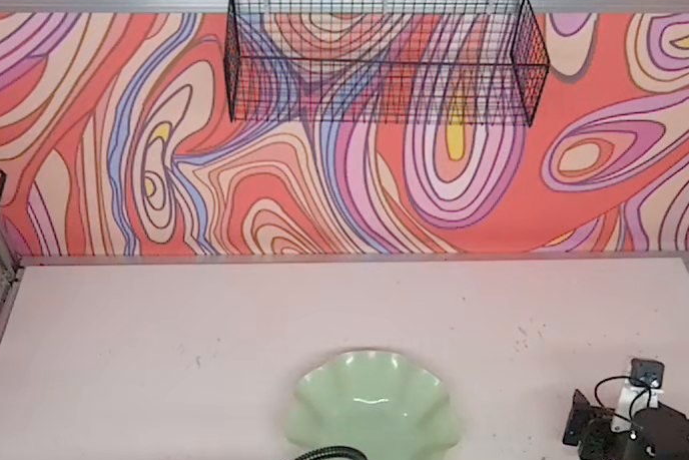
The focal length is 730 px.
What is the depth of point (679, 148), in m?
1.134
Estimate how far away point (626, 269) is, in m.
1.272
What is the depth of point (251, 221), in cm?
122.7
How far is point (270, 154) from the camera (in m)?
1.122
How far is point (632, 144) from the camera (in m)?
1.131
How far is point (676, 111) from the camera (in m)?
1.079
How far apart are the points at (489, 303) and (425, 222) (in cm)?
17.4
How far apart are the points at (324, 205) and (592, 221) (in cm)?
45.3
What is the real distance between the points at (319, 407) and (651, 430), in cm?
43.1
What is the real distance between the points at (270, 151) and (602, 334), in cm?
58.6
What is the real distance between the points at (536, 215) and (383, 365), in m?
0.415
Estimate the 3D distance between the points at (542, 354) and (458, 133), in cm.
36.1
